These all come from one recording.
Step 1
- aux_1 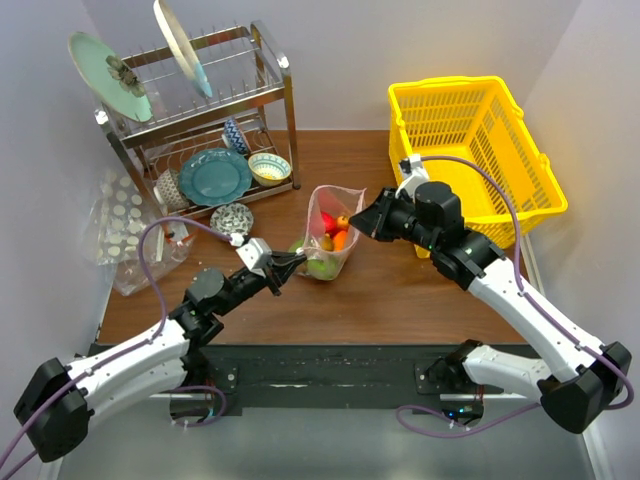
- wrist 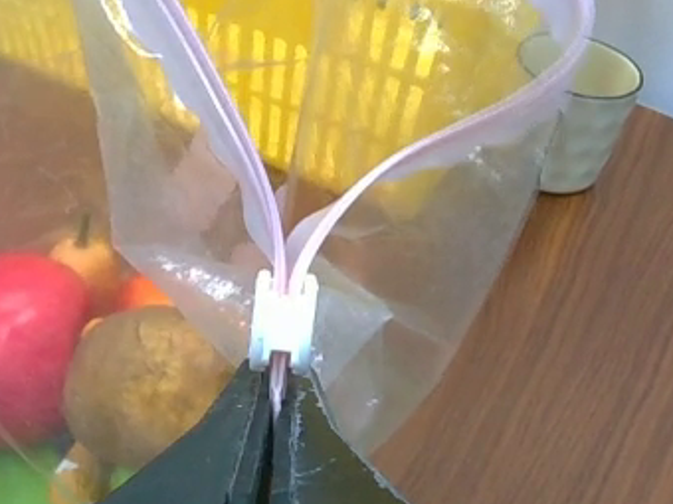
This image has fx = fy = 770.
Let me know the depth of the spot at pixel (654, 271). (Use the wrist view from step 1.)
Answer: Around 51.1 cm
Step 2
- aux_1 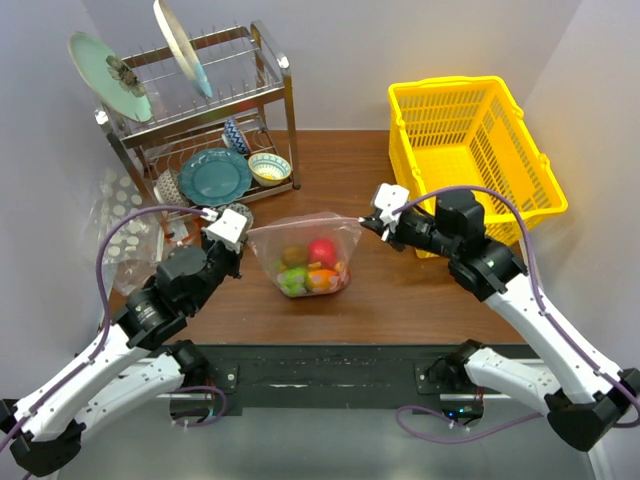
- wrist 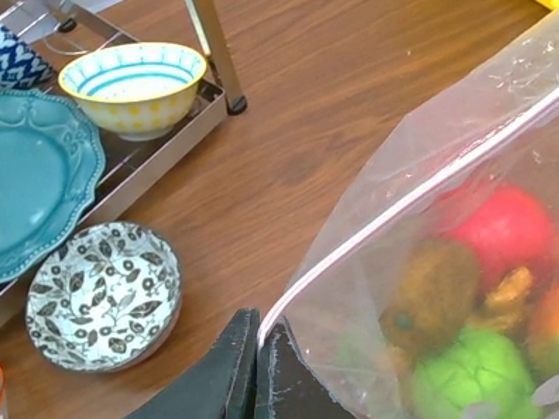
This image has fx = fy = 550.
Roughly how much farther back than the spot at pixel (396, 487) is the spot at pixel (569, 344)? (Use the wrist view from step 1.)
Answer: Around 8.3 cm
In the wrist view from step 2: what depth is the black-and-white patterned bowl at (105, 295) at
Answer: Around 43.9 cm
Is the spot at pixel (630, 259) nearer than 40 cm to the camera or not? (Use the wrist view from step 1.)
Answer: No
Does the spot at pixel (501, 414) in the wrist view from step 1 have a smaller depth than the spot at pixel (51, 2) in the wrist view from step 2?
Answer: Yes
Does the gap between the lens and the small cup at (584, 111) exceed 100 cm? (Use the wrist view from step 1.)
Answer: No
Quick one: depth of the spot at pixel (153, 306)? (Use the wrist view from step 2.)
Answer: Around 42.9 cm
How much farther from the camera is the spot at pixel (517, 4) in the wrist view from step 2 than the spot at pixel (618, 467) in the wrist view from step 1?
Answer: 15.7 cm
